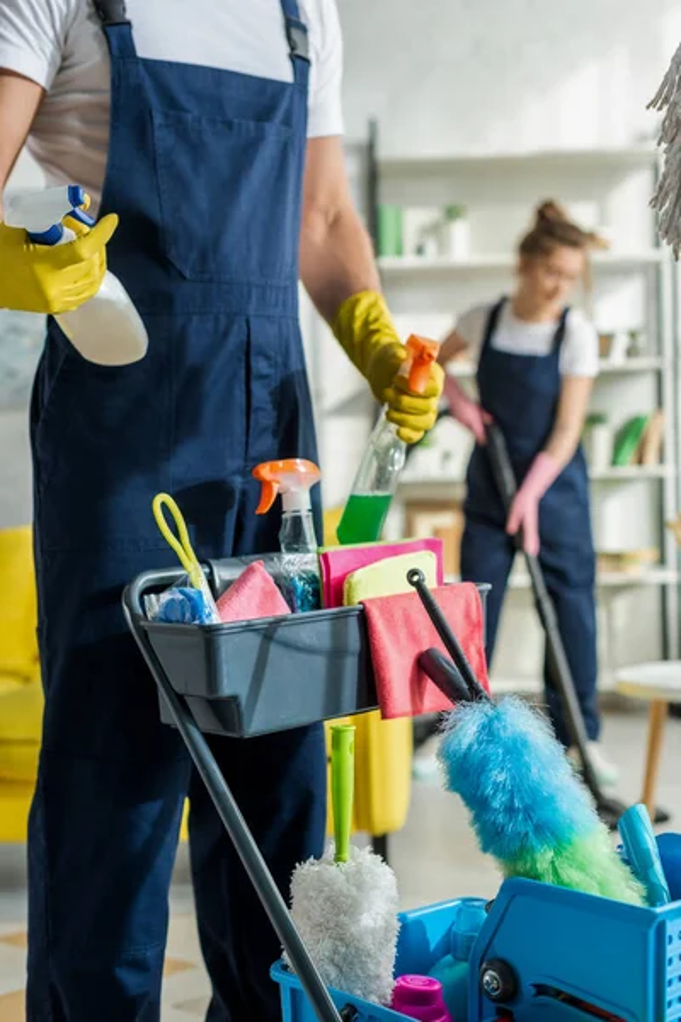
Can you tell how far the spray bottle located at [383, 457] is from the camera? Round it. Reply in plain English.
The spray bottle located at [383, 457] sits about 258 centimeters away.
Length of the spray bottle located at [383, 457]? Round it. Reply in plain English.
I'd say 26 centimeters.
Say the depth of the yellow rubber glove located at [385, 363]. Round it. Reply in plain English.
267 centimeters, roughly.
